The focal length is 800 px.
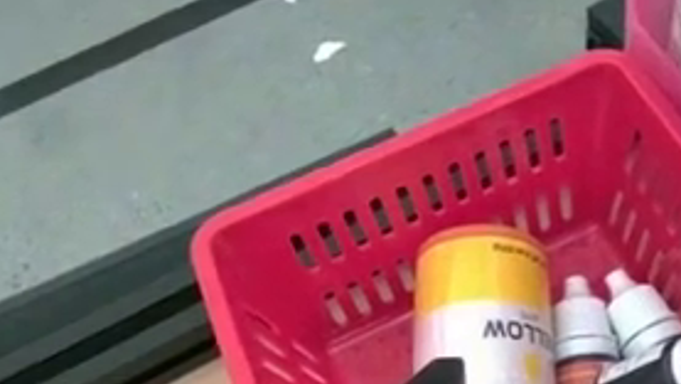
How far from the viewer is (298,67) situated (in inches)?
55.58

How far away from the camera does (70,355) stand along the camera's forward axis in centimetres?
22.3

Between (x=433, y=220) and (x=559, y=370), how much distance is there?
48 mm

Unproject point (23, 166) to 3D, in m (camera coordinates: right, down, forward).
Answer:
(-0.511, -0.039, 1.442)

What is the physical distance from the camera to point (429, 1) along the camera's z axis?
4.683ft

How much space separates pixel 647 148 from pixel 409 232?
62 millimetres

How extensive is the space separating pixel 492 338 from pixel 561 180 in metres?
0.053

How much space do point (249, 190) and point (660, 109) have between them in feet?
3.755

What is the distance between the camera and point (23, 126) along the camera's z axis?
1.493m

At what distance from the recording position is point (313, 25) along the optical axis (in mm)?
1458

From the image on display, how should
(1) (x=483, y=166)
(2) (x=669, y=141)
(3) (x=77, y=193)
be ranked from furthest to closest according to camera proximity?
(3) (x=77, y=193) > (1) (x=483, y=166) > (2) (x=669, y=141)

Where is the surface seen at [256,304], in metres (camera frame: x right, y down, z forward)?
(-0.019, 0.026, 0.191)

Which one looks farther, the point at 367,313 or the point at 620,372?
the point at 367,313

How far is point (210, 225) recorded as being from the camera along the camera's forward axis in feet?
0.612

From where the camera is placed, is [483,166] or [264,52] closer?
[483,166]

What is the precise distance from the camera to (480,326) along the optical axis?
17.7 centimetres

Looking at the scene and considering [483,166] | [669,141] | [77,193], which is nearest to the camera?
[669,141]

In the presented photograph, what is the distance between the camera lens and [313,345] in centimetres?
21.2

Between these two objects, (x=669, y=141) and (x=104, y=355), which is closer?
(x=669, y=141)

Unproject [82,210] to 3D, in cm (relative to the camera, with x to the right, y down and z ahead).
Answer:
(-39.7, 3.2, 135.9)

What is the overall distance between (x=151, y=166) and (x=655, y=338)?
125.2cm

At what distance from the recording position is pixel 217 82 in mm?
1438

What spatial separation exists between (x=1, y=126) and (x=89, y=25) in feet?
0.799
